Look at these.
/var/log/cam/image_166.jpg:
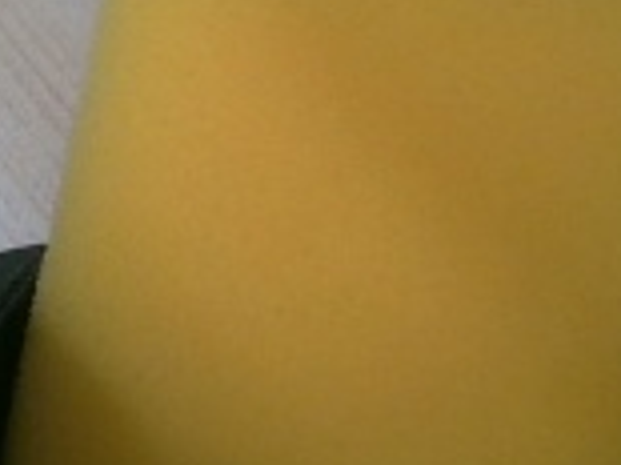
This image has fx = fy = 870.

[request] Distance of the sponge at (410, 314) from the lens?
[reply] Around 8.0 cm.
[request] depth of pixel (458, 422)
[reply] Around 7.9 cm.
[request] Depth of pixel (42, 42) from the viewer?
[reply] Around 11.6 cm.
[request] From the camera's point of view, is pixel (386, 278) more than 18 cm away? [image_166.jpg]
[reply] No.
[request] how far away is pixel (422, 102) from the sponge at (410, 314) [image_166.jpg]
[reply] Around 2.0 cm.
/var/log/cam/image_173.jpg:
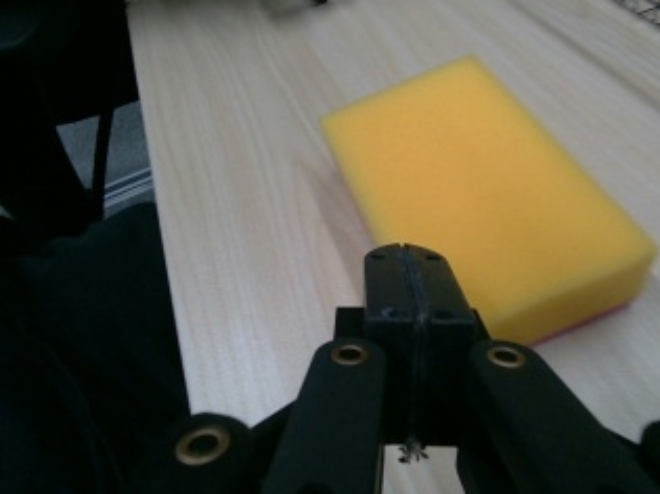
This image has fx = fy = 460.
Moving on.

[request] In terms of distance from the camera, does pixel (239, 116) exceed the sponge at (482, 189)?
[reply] Yes.
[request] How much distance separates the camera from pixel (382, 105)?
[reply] Around 18.1 cm.
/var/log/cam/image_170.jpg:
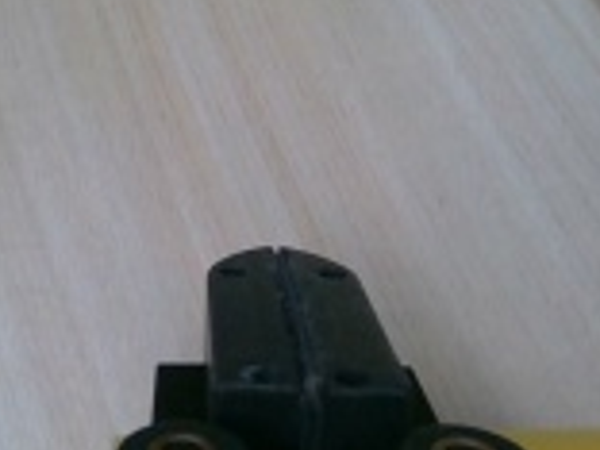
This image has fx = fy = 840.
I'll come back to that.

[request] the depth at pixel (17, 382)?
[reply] Around 14.0 cm.
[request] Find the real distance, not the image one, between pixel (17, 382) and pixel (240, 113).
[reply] Around 6.3 cm.
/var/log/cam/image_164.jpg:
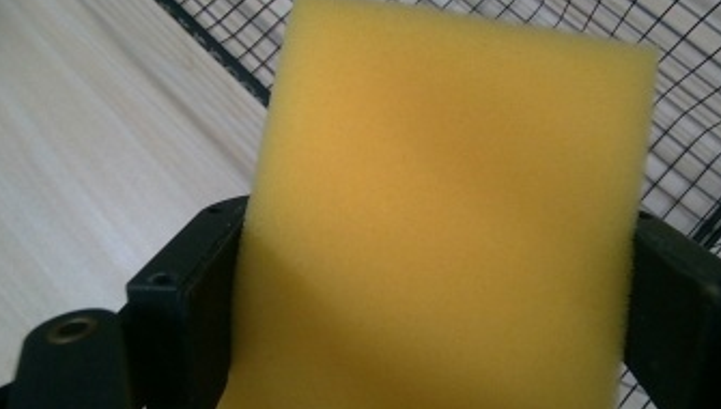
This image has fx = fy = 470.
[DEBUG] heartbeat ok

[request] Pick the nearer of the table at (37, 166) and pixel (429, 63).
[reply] Pixel (429, 63).
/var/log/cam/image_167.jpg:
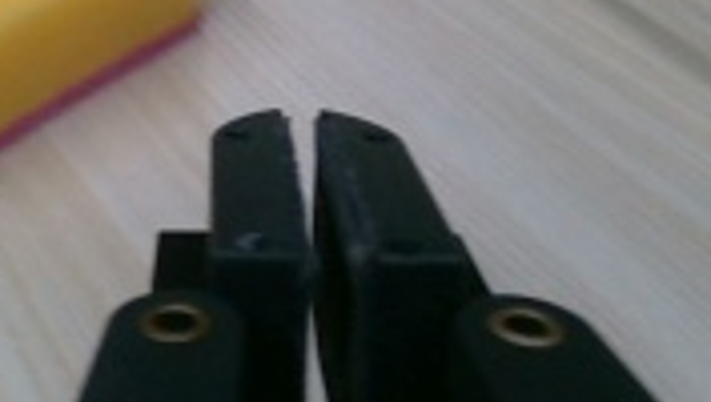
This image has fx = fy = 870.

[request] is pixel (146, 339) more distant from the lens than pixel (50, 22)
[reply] No.
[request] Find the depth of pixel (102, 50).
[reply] Around 17.5 cm.
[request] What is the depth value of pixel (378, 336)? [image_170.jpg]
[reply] Around 8.7 cm.
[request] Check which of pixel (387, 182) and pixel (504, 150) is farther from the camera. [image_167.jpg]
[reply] Pixel (504, 150).
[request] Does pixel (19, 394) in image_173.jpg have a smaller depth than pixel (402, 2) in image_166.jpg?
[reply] No.
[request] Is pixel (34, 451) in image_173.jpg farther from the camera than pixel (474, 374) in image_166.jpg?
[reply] Yes.
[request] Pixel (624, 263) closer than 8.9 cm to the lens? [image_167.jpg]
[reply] No.
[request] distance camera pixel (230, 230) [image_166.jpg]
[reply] Around 8.0 cm.
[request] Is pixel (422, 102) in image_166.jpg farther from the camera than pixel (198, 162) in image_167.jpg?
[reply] No.
